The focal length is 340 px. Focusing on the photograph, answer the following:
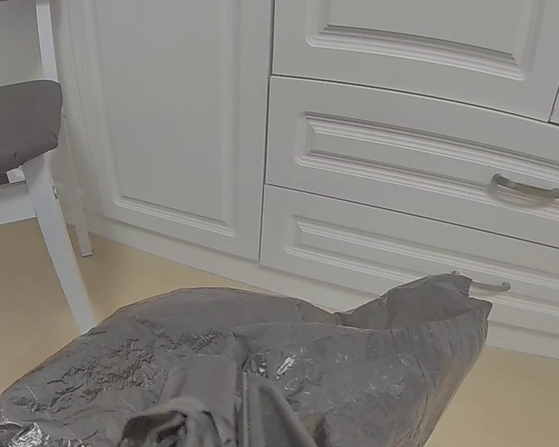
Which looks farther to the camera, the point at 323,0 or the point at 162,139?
the point at 162,139

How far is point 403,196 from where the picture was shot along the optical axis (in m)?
0.520

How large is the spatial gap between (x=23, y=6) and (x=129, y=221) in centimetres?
52.7

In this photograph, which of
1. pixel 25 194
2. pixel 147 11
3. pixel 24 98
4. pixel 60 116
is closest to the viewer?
pixel 25 194

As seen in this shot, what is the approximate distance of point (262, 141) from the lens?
537 millimetres

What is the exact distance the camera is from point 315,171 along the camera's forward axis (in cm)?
54.0

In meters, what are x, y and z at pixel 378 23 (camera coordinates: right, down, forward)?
(0.135, -0.254, 0.399)

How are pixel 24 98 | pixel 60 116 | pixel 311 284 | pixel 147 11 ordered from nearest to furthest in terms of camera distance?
pixel 60 116 → pixel 24 98 → pixel 147 11 → pixel 311 284

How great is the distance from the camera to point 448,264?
1.831 ft

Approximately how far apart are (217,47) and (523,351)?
0.807 m

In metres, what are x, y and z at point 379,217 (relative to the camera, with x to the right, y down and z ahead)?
(0.162, -0.009, 0.550)

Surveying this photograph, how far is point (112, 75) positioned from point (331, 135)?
407 mm

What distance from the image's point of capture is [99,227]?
31.17 inches

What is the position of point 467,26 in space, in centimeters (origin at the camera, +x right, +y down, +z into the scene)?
(24.3, -24.0, 36.9)

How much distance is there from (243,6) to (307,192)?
0.998 ft

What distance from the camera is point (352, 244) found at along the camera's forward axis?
0.595 m

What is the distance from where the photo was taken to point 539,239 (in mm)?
484

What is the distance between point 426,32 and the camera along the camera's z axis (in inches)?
15.29

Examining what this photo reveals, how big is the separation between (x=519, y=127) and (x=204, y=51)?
1.532ft

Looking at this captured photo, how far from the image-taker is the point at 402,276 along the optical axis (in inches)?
23.62

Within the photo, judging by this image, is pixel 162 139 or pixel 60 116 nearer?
pixel 60 116

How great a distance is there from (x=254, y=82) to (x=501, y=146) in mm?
367

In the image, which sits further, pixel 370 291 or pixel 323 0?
pixel 370 291
